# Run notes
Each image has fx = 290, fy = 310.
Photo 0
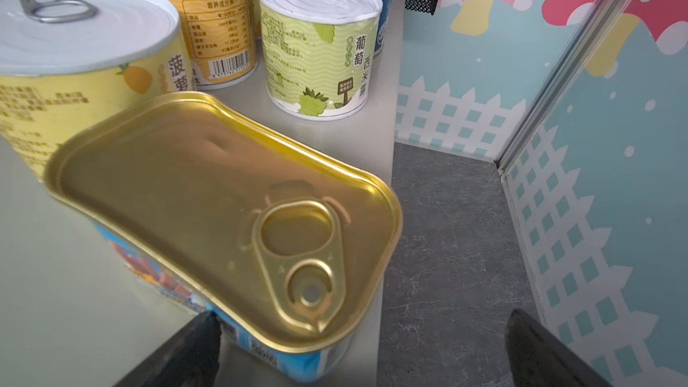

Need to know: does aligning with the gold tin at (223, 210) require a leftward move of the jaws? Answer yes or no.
yes

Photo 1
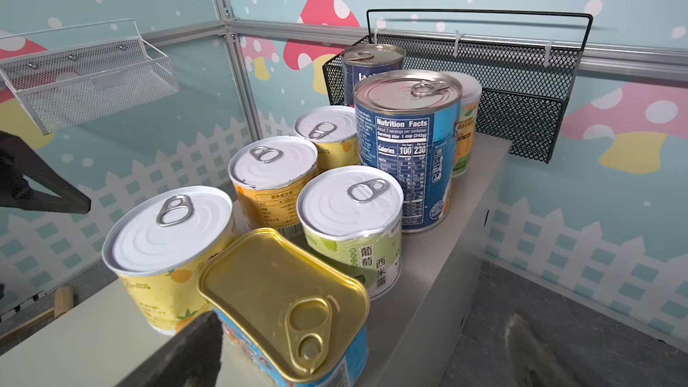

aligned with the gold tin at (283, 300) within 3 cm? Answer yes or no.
no

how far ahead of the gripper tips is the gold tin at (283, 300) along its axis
4.9 cm

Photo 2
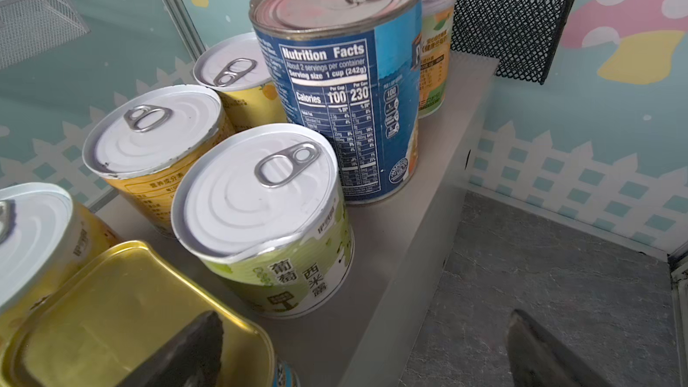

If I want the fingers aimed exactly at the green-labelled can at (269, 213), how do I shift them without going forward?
3.8 cm left and 1.5 cm up

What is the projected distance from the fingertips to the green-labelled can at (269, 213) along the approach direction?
4.0 cm

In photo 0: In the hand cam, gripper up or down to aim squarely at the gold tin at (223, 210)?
up

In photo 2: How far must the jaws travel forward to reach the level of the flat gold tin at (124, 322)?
1.2 cm

